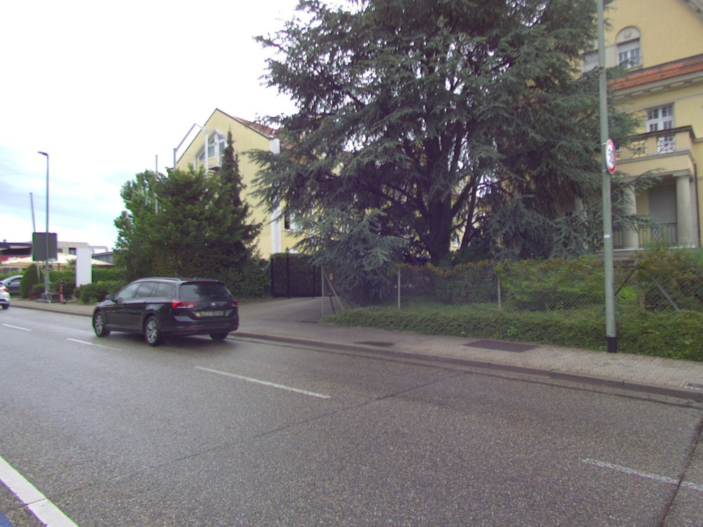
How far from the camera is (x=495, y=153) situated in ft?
37.5

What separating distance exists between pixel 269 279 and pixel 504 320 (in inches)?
596

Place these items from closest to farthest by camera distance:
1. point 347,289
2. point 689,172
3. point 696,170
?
point 347,289 → point 689,172 → point 696,170

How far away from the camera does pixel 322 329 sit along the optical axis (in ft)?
42.5

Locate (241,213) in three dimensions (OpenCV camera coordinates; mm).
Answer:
(-5165, -2280, 22914)

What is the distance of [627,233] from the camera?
61.1ft

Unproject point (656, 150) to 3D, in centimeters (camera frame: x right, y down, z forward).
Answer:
(1142, -412, 1796)

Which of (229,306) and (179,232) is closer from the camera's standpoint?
(229,306)

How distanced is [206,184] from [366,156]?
1088 centimetres

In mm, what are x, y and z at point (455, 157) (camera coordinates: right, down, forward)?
(2754, -2756, 12844)

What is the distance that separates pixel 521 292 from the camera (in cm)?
1111

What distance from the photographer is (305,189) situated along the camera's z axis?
14.6m

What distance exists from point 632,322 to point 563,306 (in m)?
2.35

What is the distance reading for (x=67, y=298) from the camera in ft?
97.5

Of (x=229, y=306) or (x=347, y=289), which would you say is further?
(x=347, y=289)

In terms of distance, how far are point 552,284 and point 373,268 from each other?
14.1 feet

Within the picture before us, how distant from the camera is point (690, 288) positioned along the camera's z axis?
8743 mm

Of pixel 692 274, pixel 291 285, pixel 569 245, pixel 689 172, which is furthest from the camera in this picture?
pixel 291 285

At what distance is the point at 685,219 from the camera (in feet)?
57.0

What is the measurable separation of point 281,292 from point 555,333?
53.9 ft

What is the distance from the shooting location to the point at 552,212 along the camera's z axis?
1544 cm

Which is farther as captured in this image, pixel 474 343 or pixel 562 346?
pixel 474 343

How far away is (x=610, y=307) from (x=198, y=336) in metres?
8.29
